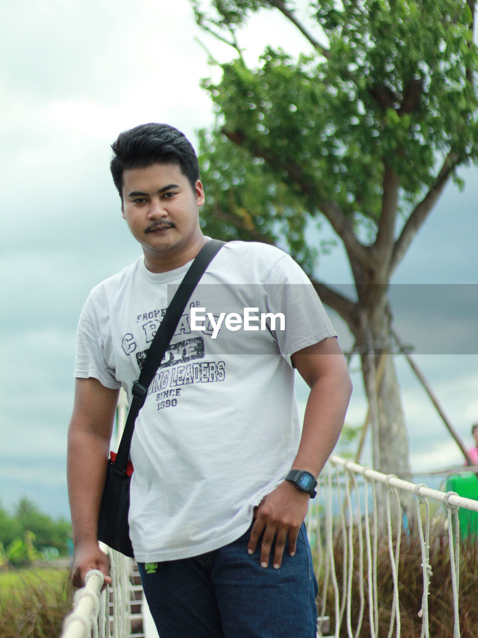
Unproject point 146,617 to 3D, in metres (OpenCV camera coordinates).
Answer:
(-0.54, 1.73, 3.97)

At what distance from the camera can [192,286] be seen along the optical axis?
1.73 meters

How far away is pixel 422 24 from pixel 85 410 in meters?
6.75

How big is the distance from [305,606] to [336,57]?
7225 mm

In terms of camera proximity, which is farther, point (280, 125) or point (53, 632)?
point (280, 125)

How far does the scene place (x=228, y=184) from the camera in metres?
11.4

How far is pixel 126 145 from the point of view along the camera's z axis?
70.1 inches

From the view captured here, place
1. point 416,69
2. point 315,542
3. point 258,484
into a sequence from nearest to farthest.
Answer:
point 258,484, point 315,542, point 416,69

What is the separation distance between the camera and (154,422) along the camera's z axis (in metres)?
1.64

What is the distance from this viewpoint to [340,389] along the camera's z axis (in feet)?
5.42

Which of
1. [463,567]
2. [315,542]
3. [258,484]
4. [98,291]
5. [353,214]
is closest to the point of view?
[258,484]

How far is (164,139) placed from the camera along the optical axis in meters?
1.76

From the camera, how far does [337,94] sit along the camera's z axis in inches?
319

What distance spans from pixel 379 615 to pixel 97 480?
2487 mm

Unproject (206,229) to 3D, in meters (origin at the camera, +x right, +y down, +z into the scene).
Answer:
(-0.54, -1.49, 11.35)

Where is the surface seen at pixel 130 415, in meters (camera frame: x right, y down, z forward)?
(-0.27, 0.24, 1.73)

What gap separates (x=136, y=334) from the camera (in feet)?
5.79

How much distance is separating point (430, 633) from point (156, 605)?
2.39 metres

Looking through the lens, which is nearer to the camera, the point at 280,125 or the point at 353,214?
the point at 280,125

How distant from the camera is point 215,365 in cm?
163

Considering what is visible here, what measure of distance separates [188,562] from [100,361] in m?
0.61

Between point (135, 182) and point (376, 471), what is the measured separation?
6.84ft
